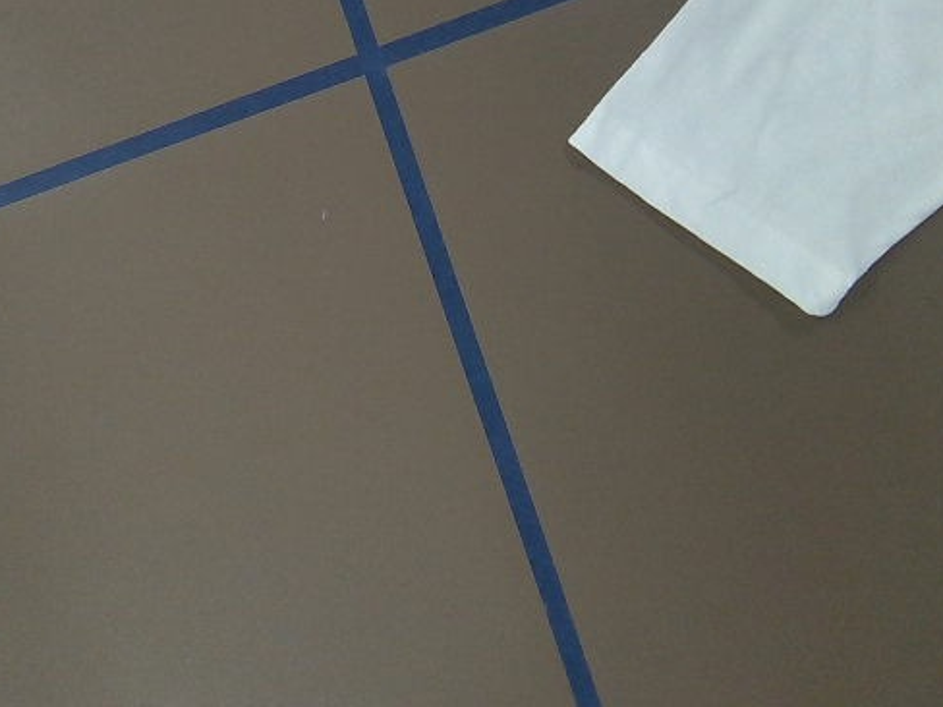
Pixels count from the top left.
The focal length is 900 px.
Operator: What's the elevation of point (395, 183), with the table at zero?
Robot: 0.000 m
